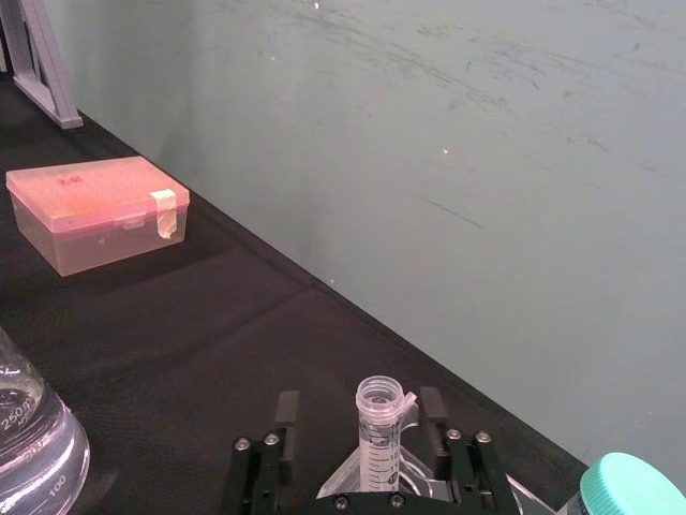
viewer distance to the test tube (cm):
15.5
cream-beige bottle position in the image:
no cream-beige bottle in view
